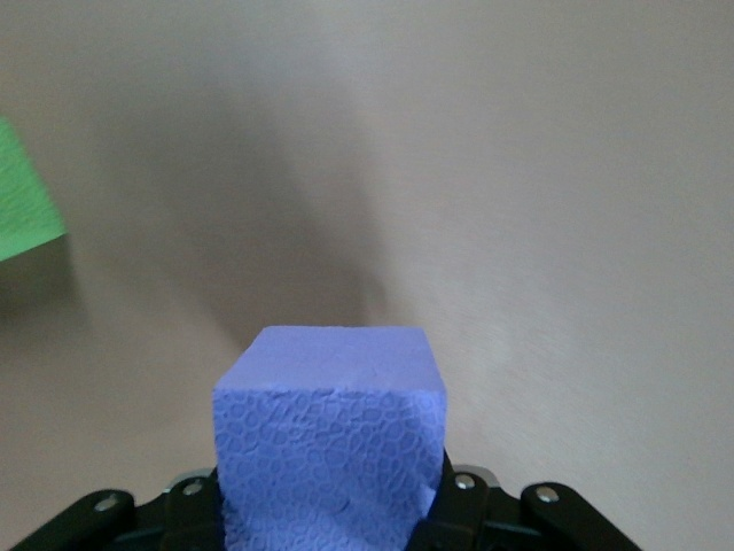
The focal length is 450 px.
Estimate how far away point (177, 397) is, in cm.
23.0
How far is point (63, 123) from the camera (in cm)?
21.5
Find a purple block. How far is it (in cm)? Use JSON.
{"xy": [329, 413], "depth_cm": 10.8}
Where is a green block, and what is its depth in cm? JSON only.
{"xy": [31, 223], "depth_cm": 22.0}
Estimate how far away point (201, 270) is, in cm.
22.2
